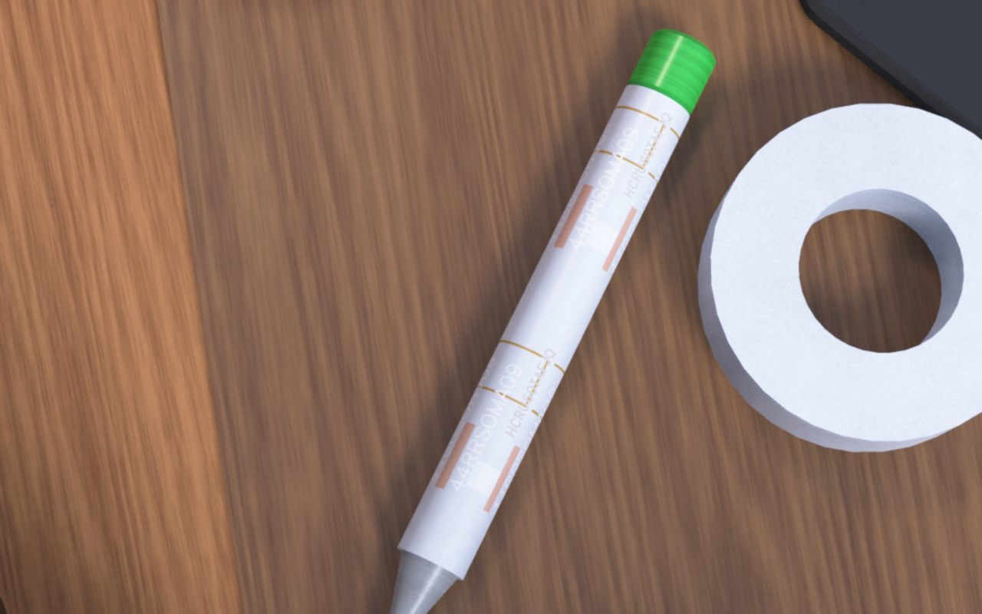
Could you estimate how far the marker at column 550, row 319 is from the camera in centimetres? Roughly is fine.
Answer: 49 centimetres
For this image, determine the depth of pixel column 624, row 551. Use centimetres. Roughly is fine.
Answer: 50 centimetres
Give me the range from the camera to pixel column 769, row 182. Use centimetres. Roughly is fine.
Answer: 49 centimetres
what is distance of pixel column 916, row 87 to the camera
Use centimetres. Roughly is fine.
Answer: 51 centimetres
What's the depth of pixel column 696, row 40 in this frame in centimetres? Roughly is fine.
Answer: 50 centimetres
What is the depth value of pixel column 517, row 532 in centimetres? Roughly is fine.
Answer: 50 centimetres
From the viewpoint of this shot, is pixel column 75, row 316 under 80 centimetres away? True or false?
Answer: true
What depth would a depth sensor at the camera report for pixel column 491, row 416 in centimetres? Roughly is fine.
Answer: 48 centimetres
